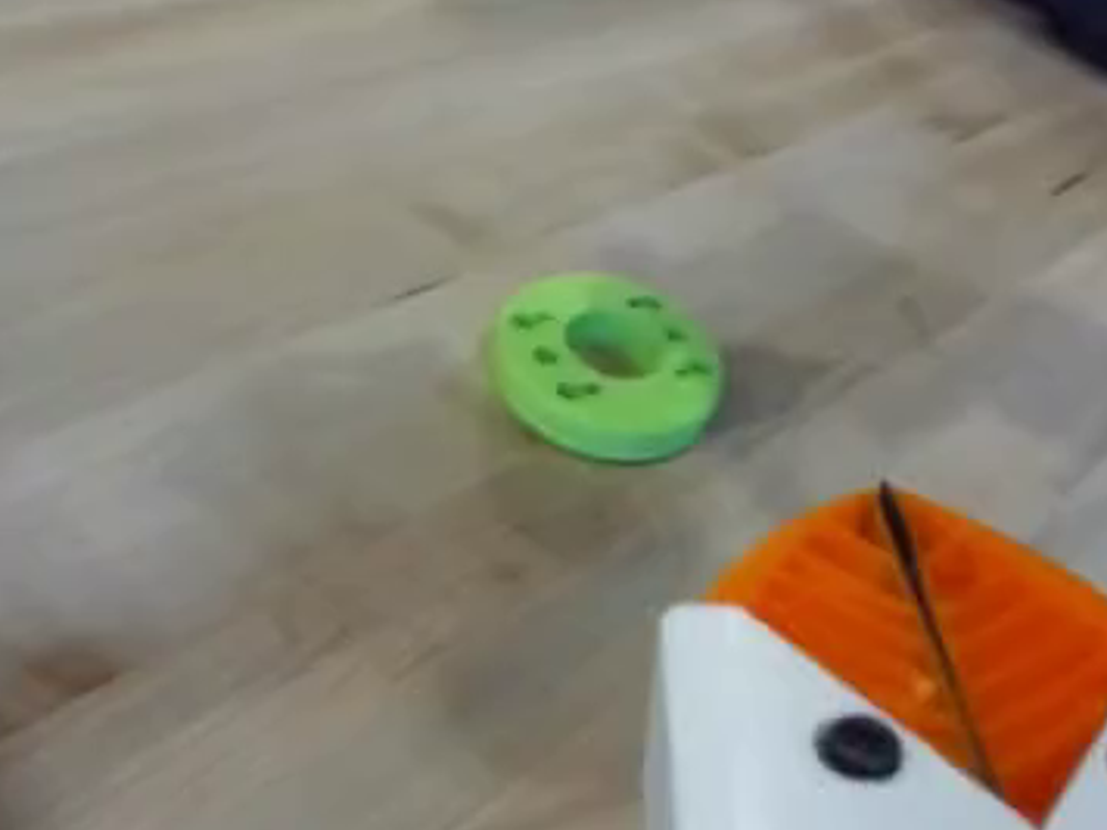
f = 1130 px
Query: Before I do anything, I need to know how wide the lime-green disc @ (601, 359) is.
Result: 3.5 in
